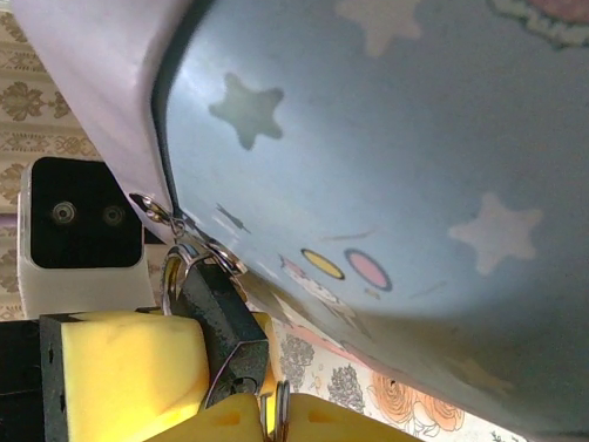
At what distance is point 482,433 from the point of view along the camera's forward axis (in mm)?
194

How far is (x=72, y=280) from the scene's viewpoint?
0.170m

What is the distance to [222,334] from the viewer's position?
0.307 feet

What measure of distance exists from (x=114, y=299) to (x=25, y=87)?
28.85 inches

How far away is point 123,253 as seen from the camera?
0.176 meters

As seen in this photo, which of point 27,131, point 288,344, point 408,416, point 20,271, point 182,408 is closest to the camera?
point 182,408

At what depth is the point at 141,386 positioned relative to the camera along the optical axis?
0.094 m

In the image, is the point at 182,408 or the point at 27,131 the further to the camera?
the point at 27,131

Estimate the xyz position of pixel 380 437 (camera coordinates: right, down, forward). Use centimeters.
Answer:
(1.3, 3.4, 7.1)

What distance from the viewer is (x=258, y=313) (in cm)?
10.3

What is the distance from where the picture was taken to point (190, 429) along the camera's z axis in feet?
0.239

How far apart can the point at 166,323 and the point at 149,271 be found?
0.358 feet

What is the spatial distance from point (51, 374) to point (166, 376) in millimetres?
44

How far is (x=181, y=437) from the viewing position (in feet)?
0.232

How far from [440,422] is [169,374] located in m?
0.170

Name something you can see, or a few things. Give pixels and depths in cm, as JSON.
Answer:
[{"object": "padlock", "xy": [231, 337], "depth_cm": 9.1}, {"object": "key", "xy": [273, 422], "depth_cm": 7.7}]

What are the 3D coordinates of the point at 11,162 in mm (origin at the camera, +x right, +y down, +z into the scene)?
(-461, -96, 720)

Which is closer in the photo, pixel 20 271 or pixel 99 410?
pixel 99 410
